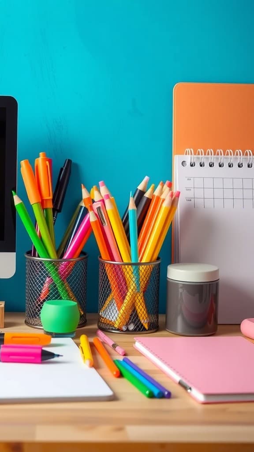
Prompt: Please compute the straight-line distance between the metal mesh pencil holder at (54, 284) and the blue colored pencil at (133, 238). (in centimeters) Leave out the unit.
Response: 11.9

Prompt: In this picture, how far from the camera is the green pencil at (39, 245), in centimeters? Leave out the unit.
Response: 101.7

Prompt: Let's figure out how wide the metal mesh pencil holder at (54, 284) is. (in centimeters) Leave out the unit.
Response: 8.9

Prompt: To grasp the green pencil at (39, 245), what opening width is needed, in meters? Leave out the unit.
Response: 0.009

